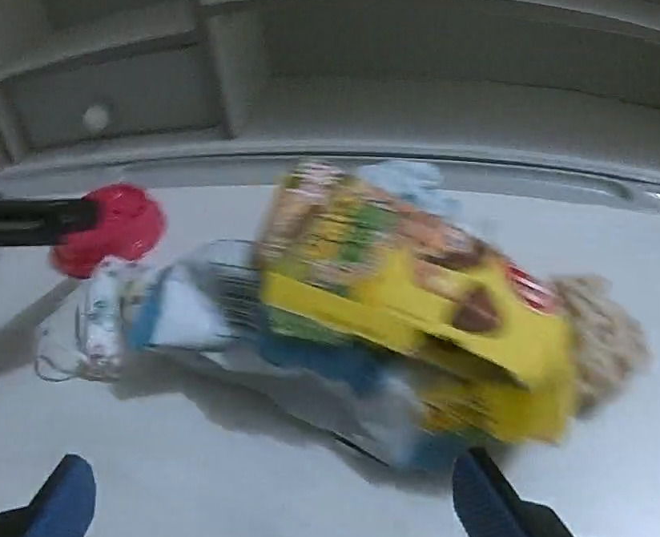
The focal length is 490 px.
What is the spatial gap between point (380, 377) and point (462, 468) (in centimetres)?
7.0

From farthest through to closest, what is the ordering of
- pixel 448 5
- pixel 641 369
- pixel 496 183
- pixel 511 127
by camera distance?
pixel 511 127, pixel 496 183, pixel 448 5, pixel 641 369

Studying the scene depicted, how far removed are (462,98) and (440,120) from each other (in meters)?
0.06

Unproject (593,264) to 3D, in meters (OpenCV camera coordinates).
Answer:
(0.164, -0.007, 0.275)

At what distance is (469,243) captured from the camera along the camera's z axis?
190 mm

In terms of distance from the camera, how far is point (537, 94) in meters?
0.45

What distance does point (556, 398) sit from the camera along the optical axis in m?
0.16

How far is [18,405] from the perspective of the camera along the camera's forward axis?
223mm

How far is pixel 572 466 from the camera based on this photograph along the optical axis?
0.608 ft

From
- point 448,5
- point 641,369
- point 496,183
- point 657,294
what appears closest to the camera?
point 641,369

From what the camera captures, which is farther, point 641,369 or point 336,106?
point 336,106

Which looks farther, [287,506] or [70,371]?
[70,371]

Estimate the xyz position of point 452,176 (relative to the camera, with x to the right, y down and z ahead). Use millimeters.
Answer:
(90, -67, 347)

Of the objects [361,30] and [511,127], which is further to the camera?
[361,30]

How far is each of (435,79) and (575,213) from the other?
0.23 meters

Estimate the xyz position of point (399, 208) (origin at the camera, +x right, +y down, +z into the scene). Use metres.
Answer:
(0.028, -0.024, 0.195)

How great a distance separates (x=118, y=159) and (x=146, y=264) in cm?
15.9

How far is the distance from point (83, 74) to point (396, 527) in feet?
1.40

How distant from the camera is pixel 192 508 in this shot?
0.18 metres

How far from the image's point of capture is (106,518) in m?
0.18

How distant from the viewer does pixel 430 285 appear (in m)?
0.17

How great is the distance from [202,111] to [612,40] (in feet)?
1.37

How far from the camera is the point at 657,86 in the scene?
0.43m
